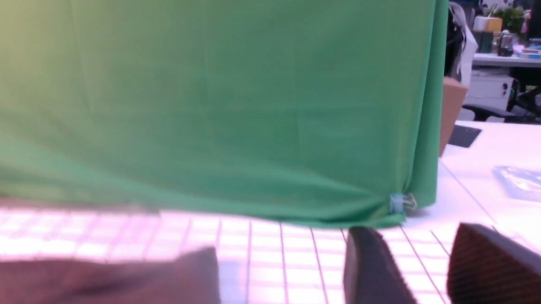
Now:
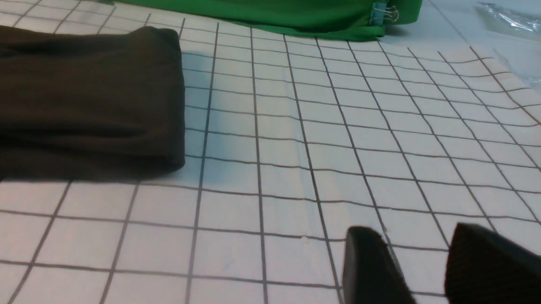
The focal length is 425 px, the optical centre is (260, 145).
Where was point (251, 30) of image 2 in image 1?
[281, 227]
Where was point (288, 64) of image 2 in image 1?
[318, 265]
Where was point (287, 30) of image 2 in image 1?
[313, 224]
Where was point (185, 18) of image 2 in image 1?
[221, 221]
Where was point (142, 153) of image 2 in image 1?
out of view
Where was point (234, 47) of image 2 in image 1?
[266, 250]
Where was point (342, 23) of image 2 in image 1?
[364, 213]
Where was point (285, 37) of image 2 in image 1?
[312, 233]
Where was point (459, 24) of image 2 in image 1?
[478, 194]
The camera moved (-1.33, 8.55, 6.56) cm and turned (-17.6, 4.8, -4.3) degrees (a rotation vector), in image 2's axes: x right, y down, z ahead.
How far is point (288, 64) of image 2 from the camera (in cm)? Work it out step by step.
Match in image 1: (318, 265)
Lens distortion: small
Without the rotation = (318, 265) rotated by (17.6, -4.8, 4.3) degrees = (276, 134)
Parallax in y = 134 - 64 = 70 px
Pixels from centre = 134 - 145 = -11 px
Depth = (focal length * move down - pixels from centre * move ahead) / parallax = (425 * 8.55 - (-11) * 6.56) / 70 = (3633.75 - (-72.16)) / 70 = 3705.91 / 70 = 52.9 cm
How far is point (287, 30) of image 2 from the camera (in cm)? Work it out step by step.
Match in image 1: (313, 224)
Lens distortion: small
Without the rotation = (313, 224) rotated by (17.6, -4.8, 4.3) degrees = (275, 95)
Parallax in y = 95 - 30 = 65 px
Pixels from centre = 95 - 145 = -50 px
Depth = (focal length * move down - pixels from centre * move ahead) / parallax = (425 * 8.55 - (-50) * 6.56) / 65 = (3633.75 - (-328)) / 65 = 3961.75 / 65 = 61.0 cm
